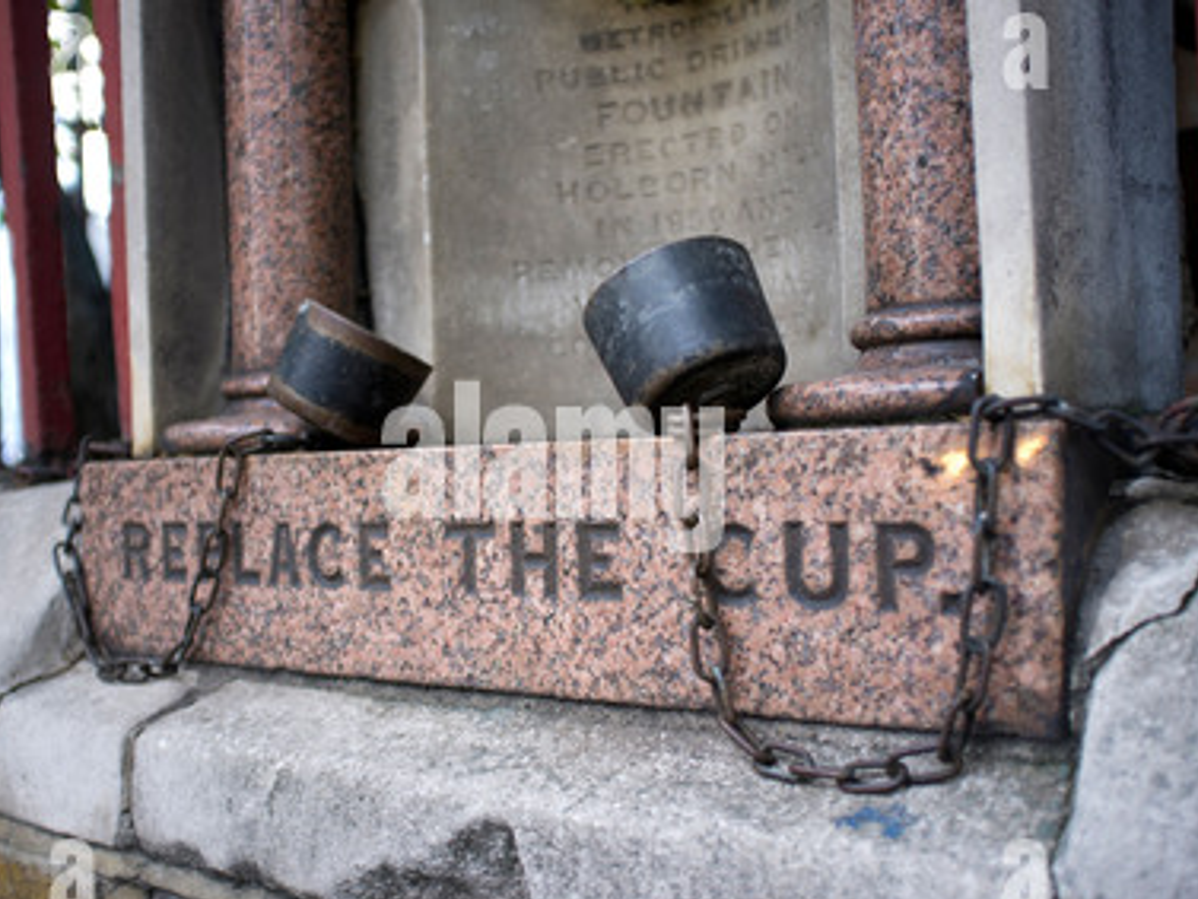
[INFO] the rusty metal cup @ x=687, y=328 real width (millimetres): 96
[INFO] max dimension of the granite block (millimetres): 536
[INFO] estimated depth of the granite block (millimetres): 733
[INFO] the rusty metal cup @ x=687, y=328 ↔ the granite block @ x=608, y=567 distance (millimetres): 133
